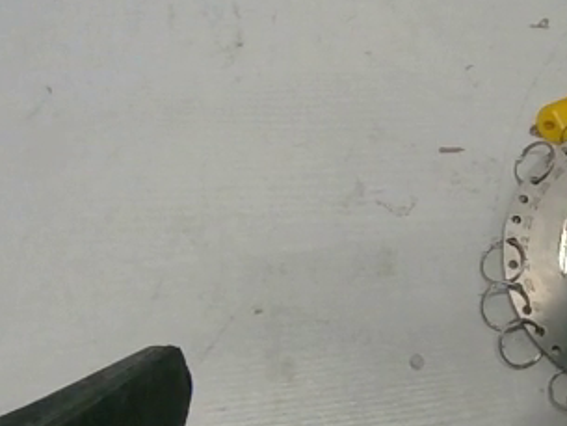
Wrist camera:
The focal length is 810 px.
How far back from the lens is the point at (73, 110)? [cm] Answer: 43.1 cm, roughly.
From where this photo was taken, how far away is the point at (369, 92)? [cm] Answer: Roughly 41.8 cm from the viewpoint.
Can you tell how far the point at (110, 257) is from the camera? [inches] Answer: Its depth is about 15.6 in.
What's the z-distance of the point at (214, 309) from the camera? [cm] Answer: The depth is 38.0 cm.
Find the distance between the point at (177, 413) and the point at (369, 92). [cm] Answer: Close to 29.3 cm.
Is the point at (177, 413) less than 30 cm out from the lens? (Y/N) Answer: Y.
